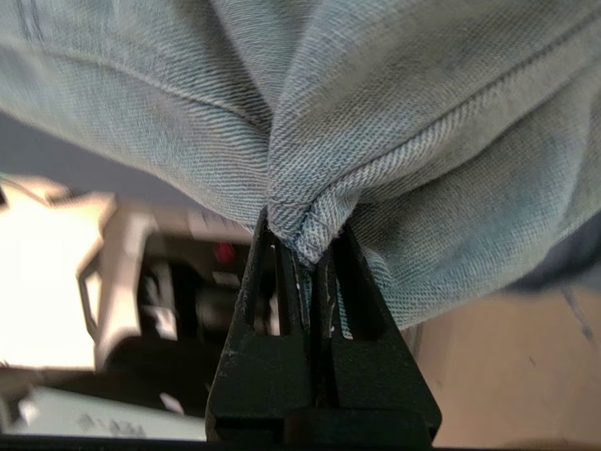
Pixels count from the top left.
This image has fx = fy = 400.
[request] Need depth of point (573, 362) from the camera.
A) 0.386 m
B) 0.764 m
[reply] B)
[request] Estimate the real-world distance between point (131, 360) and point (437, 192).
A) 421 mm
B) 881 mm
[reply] A)
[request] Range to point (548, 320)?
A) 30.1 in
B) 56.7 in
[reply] A)
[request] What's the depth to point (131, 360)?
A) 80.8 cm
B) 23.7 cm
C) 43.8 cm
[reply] C)
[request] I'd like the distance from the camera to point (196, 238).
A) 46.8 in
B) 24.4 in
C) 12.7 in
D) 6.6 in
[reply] B)
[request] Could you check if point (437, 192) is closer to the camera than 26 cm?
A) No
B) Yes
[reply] B)
